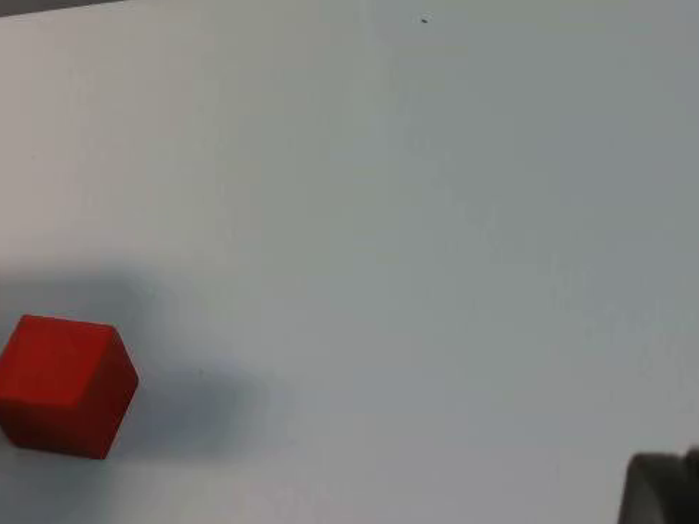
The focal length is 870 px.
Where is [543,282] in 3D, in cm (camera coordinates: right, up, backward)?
(10.5, -1.1, -47.3)

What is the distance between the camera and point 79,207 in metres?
0.548

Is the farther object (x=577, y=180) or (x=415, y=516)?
(x=577, y=180)

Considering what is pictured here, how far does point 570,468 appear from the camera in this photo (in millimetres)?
397

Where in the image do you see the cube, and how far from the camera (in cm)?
(59,385), 40.7 cm

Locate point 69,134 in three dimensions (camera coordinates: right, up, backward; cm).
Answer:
(-18.9, 8.6, -59.6)

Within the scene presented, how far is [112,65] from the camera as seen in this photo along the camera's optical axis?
0.648 meters

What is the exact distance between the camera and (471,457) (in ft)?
1.330

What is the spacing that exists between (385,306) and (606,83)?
235mm

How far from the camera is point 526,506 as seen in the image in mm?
387

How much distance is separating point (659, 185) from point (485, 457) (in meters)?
0.210

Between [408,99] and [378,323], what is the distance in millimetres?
192

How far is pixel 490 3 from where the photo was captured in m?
0.659

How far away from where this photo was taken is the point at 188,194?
548 millimetres

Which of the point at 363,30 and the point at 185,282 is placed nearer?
the point at 185,282

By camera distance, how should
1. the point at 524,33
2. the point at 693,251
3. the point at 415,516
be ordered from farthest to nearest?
the point at 524,33 > the point at 693,251 > the point at 415,516

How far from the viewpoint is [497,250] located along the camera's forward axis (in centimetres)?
49.1

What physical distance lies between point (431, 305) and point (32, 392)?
20.4cm
